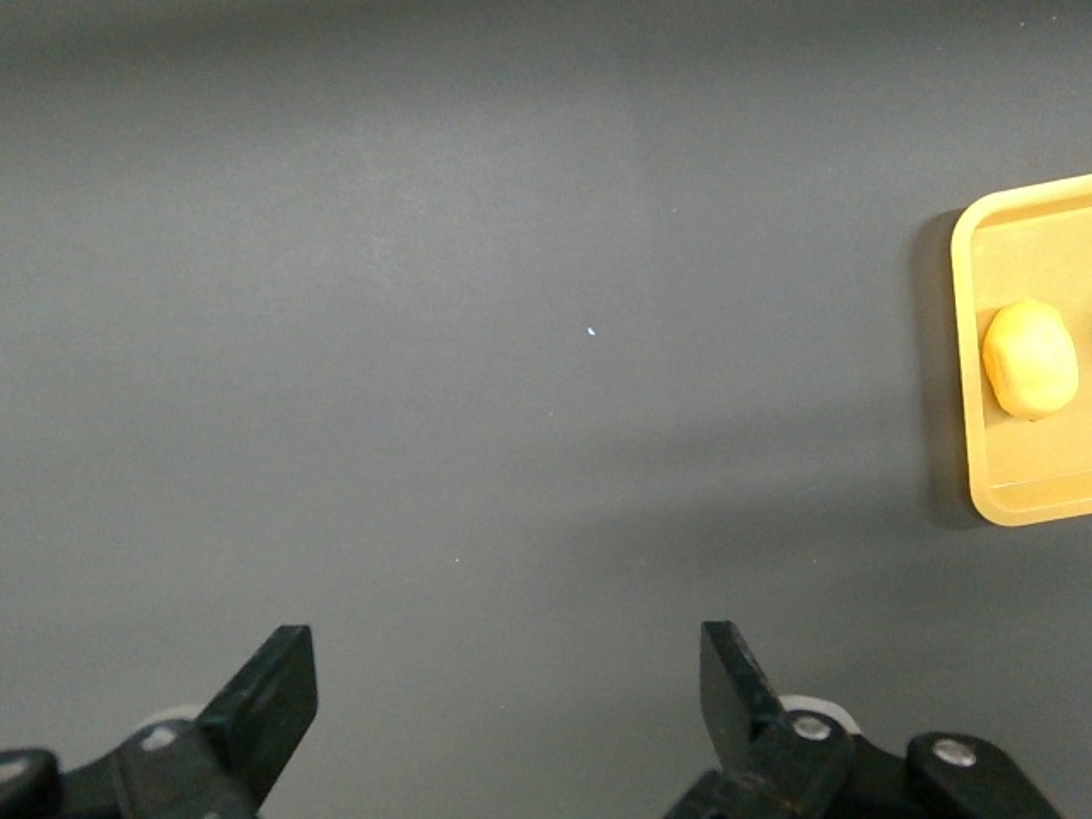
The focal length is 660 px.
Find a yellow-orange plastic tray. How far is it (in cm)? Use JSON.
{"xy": [1021, 243], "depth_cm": 51.6}
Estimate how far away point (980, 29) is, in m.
0.492
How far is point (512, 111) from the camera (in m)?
0.506
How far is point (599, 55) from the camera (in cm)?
49.8
